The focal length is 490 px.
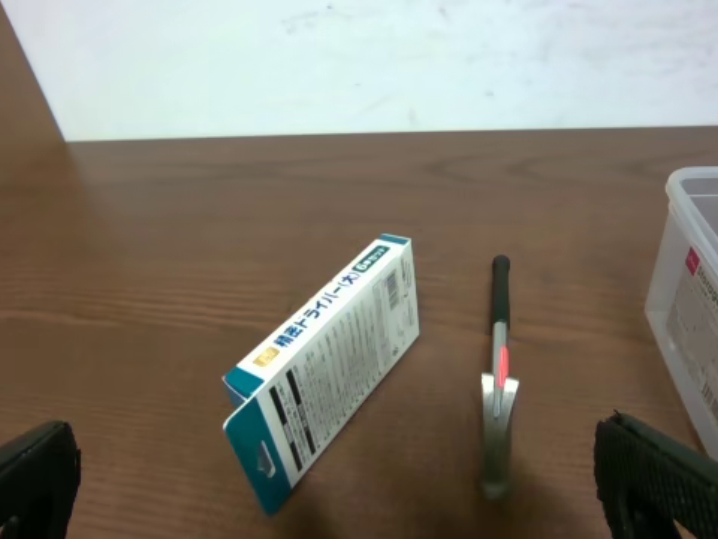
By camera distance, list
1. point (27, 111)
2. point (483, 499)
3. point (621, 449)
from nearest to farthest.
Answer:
point (621, 449) → point (483, 499) → point (27, 111)

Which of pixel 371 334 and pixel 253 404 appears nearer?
pixel 253 404

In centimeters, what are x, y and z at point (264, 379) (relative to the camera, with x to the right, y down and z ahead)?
(-4.1, 4.8, 21.0)

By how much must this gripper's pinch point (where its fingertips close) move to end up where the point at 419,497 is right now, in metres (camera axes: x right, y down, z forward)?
(0.032, 0.081, 0.148)

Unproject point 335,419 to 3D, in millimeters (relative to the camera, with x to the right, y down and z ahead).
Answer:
(-13, 83, 267)

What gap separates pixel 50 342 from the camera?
1.172 ft

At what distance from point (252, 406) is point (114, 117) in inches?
23.52

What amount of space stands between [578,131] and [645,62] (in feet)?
0.30

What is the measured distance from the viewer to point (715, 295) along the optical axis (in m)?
0.23

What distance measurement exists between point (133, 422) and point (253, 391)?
0.13 metres

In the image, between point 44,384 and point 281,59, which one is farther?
point 281,59

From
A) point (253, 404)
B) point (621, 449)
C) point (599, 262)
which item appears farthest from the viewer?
point (599, 262)

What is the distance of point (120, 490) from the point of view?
25.9cm

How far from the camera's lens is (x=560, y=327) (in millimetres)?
327

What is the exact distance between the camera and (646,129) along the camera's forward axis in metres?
0.55

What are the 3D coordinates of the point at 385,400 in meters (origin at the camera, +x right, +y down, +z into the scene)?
(0.016, 0.078, 0.291)

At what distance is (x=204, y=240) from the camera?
17.73 inches

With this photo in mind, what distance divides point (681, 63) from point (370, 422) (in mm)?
511

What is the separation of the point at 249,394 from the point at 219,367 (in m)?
0.13

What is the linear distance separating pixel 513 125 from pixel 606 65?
11.2cm

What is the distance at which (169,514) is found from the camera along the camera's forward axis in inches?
9.72

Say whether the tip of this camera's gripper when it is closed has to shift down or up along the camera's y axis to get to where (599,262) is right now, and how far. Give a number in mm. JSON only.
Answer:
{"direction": "up", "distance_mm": 39}

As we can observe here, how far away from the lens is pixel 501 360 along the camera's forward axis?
0.837 ft

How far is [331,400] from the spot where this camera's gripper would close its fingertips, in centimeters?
16.6

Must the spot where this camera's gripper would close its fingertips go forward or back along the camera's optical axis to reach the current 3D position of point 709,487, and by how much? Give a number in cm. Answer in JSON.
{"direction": "back", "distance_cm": 2.6}

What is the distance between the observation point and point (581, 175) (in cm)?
48.4

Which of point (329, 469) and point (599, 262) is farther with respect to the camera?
point (599, 262)
